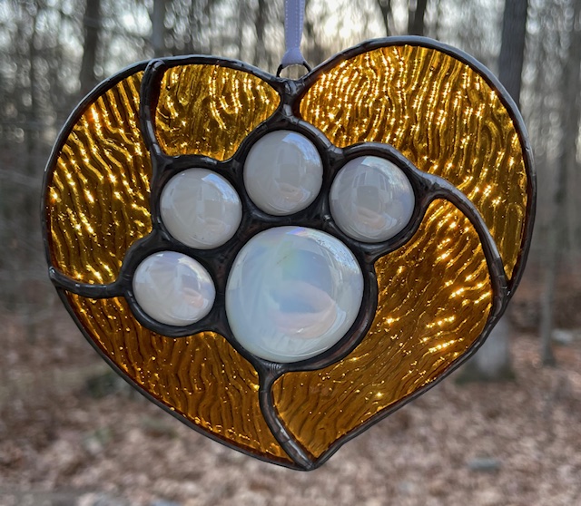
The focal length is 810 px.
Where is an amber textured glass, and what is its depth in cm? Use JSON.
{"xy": [398, 333], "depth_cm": 20.1}
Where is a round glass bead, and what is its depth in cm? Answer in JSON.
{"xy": [371, 199], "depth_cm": 18.9}
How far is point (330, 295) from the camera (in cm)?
19.3
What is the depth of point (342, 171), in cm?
19.1
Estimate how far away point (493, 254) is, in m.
0.19
